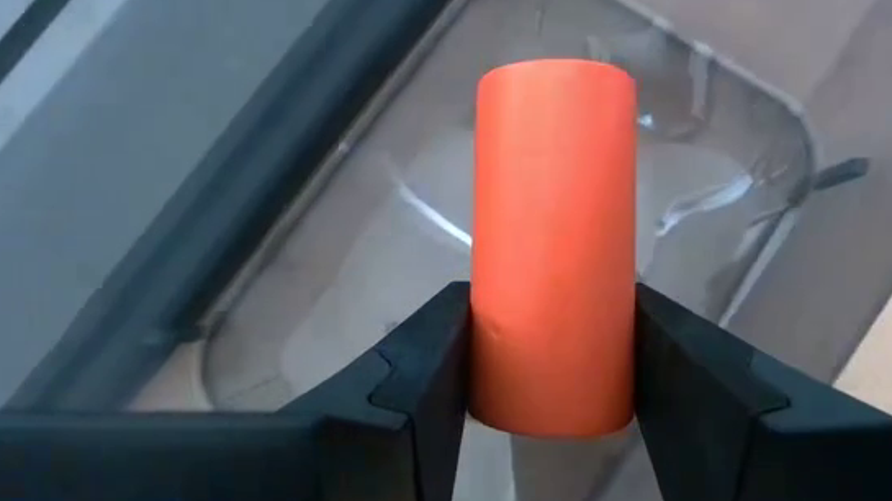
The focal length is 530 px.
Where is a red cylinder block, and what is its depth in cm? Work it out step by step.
Pixel: (554, 233)
Edge pixels: (550, 435), (557, 59)
Apparent size = sqrt((557 - 550)**2 + (435 - 59)**2) = 376 px
Actual size ~ 6.2 cm
Distance from the camera = focal length * actual size / apparent size = 530 * 6.2 / 376 = 8.7 cm
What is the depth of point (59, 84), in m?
0.170
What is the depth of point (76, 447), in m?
0.035
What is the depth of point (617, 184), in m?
0.091
